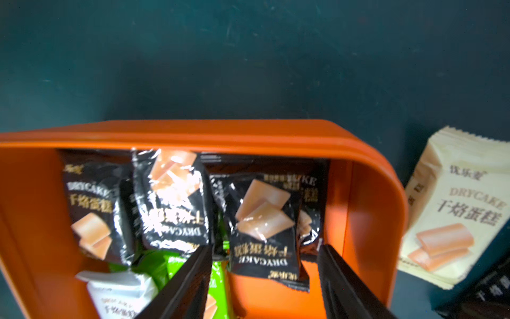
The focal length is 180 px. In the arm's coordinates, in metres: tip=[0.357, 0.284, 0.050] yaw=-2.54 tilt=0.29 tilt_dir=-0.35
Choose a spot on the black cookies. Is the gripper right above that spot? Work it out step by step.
Black cookies: pixel (264, 221)
Spot straight below the gripper: (266, 257)
Error right in the image ≈ -0.001 m
Error up in the image ≈ 0.021 m
Image right, in the arm's axes = (cos(yaw), sin(yaw)) = (cos(-2.54), sin(-2.54)) = (-0.824, -0.566)
Image up, in the arm's axes = (-sin(yaw), cos(yaw)) = (0.566, -0.824)
Move = error right × image right + error up × image up = -0.001 × (-0.824, -0.566) + 0.021 × (0.566, -0.824) = (0.013, -0.017) m
Goal = tip + move = (0.357, 0.284) + (0.013, -0.017) = (0.370, 0.267) m
Distance to move = √(0.013² + (-0.017)²) = 0.021 m
Lined up (within 0.02 m)? 0.021 ≥ 0.02, so no
